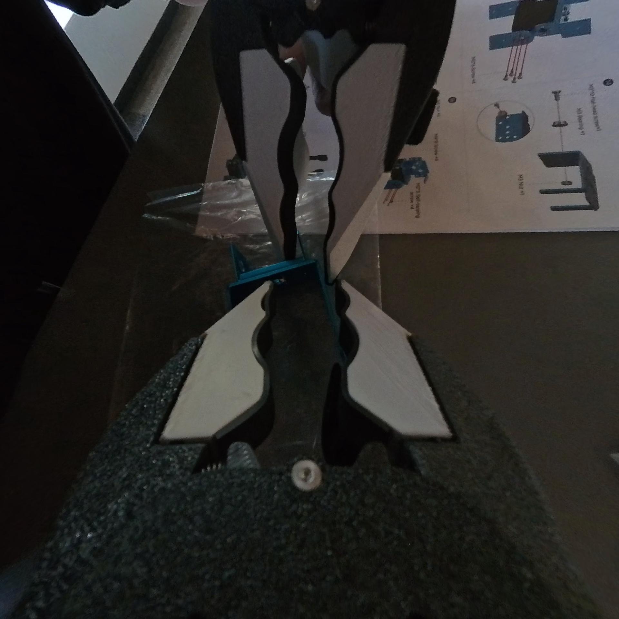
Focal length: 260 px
The depth of the point at [485, 372] is 140 mm.
The point at [412, 73] is at a depth of 96 mm.
From the lens, the point at [376, 332] is about 95 mm away.
From the lens, the point at [15, 1] is about 170 mm away.
Seen from the camera, the point at [54, 218] lies at a depth of 199 mm.
Seen from the camera, the point at [19, 245] lies at a depth of 183 mm.
The distance between the lens and the point at [435, 442] is 62 mm.
